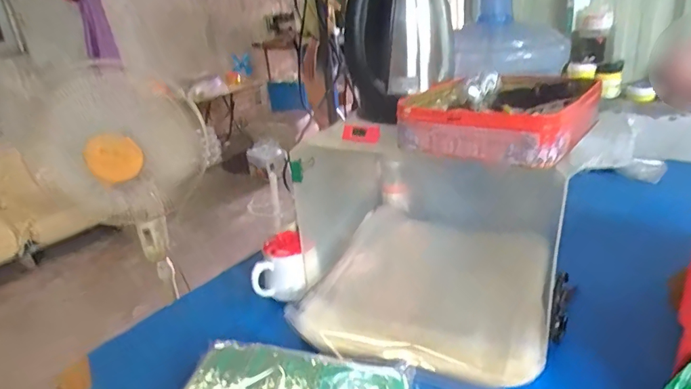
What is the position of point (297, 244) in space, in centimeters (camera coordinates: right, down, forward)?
(-7.6, 8.0, 72.9)

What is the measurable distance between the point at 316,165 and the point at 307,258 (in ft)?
0.502

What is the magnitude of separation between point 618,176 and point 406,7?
72.1cm

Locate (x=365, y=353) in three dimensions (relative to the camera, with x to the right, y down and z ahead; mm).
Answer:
(28, 219, 635)

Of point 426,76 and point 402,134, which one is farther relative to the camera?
point 426,76

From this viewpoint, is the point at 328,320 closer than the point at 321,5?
Yes

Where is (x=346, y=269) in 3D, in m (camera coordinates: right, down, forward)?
(0.002, 0.130, 0.798)

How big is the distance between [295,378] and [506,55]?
1.929 feet

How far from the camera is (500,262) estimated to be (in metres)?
0.825

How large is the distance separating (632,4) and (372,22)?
88.5cm

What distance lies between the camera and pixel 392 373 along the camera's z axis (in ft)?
1.847

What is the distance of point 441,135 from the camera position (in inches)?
21.02

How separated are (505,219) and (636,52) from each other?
71.8 cm

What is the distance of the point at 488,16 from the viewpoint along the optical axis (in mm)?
800

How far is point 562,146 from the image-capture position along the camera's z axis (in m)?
0.497

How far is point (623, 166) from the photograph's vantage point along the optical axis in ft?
3.563

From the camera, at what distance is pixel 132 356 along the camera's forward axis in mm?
706

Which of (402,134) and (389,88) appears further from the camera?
(389,88)

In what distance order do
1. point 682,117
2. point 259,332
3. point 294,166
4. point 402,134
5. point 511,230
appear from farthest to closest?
point 682,117
point 511,230
point 259,332
point 294,166
point 402,134

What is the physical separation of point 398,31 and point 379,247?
1.284ft

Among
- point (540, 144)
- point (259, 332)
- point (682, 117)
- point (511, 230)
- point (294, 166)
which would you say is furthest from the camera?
point (682, 117)

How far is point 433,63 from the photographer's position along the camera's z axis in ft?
2.248

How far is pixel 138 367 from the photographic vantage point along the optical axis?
2.317 ft
